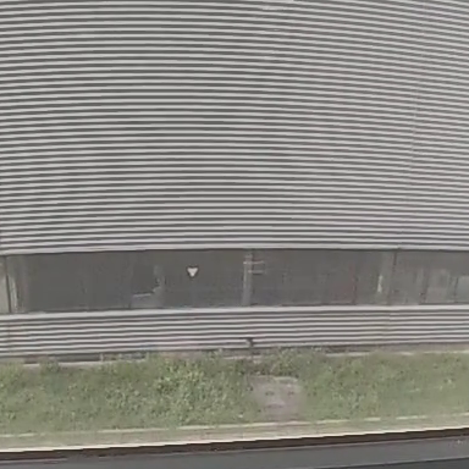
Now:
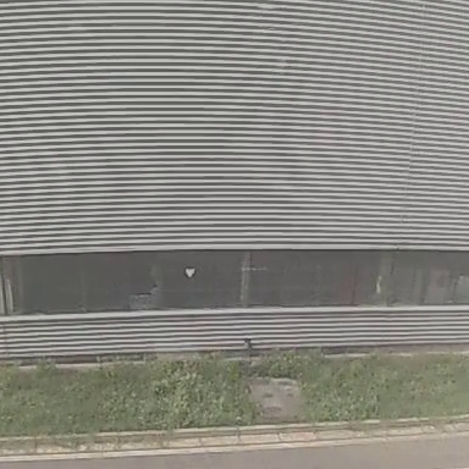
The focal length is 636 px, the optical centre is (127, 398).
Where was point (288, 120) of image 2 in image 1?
[270, 114]
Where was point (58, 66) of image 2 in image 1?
[73, 68]
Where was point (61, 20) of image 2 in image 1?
[76, 29]
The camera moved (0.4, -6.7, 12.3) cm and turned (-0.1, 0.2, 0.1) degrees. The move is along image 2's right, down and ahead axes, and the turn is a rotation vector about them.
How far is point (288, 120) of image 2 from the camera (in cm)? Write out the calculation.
Same point in image 1: (270, 114)
Lens distortion: too large to triangulate
Estimated depth ≈ 72.8 cm
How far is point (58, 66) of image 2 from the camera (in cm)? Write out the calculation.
Same point in image 1: (73, 68)
Lens distortion: too large to triangulate
Estimated depth ≈ 68.2 cm
